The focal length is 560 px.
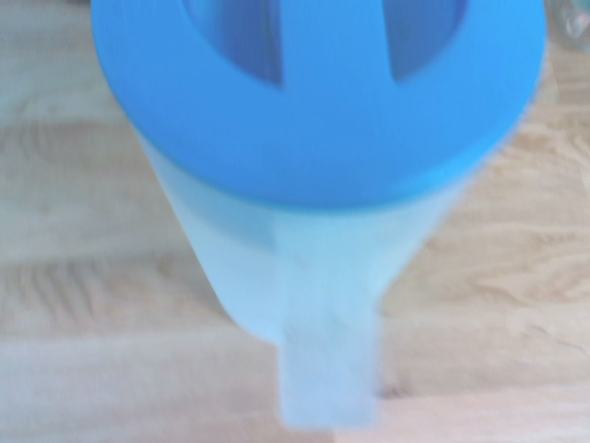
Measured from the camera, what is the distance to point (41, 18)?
0.427 m

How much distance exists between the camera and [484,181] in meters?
0.404

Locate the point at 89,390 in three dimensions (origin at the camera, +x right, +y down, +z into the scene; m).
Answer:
(-0.124, 0.105, 0.339)

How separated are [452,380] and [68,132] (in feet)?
1.011

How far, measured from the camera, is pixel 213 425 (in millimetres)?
337

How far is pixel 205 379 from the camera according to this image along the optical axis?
34.6 centimetres

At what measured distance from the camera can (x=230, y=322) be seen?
1.178 ft

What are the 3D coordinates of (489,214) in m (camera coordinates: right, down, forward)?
(0.135, -0.001, 0.395)

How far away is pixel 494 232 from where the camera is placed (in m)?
0.391

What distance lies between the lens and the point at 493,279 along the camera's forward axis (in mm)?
379

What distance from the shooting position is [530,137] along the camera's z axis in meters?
0.418

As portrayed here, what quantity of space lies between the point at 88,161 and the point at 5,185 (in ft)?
0.184

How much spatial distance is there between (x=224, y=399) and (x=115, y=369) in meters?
0.069

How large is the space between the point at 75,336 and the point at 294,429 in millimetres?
147

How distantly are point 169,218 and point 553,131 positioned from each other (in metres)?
0.289

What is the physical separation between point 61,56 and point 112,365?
23.0cm

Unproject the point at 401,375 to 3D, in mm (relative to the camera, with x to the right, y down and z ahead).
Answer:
(66, 100, 354)

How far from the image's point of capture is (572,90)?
0.434 meters
